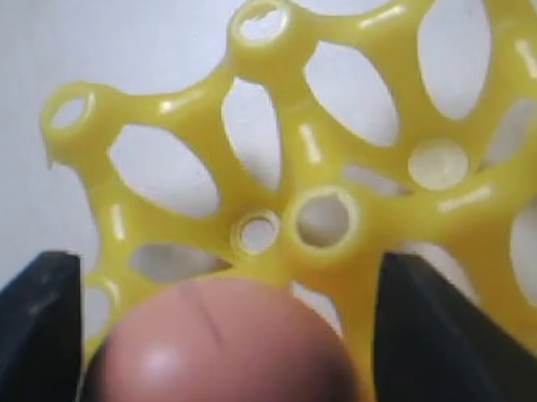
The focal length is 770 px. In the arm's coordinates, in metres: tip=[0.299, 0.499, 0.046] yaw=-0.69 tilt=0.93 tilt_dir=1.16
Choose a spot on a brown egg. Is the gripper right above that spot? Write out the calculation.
Brown egg: at (215, 393)
Spot straight below the gripper: (233, 306)
Error right in the image: about 0.003 m
Error up in the image: about -0.016 m
Image right, in the arm's axes = (cos(yaw), sin(yaw)) = (cos(-0.69), sin(-0.69)) = (0.771, -0.637)
Image up, in the arm's axes = (-sin(yaw), cos(yaw)) = (0.637, 0.771)
Move = error right * image right + error up * image up = 0.003 * (0.771, -0.637) + (-0.016) * (0.637, 0.771) = (-0.008, -0.014) m
Goal = tip + move = (0.299, 0.499) + (-0.008, -0.014) = (0.291, 0.485) m
Distance to move = sqrt((-0.008)^2 + (-0.014)^2) = 0.016 m
Lined up (within 0.02 m)? 0.016 < 0.02, so yes
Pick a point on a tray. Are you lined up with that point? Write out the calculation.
Tray: at (522, 182)
Spot straight below the gripper: (233, 306)
Error right in the image: about 0.046 m
Error up in the image: about 0.025 m
Image right, in the arm's axes = (cos(yaw), sin(yaw)) = (cos(-0.69), sin(-0.69)) = (0.771, -0.637)
Image up, in the arm's axes = (-sin(yaw), cos(yaw)) = (0.637, 0.771)
Move = error right * image right + error up * image up = 0.046 * (0.771, -0.637) + 0.025 * (0.637, 0.771) = (0.051, -0.010) m
Goal = tip + move = (0.299, 0.499) + (0.051, -0.010) = (0.350, 0.489) m
Distance to move = sqrt(0.051^2 + (-0.010)^2) = 0.052 m
Lined up (within 0.02 m)? 0.052 >= 0.02, so no
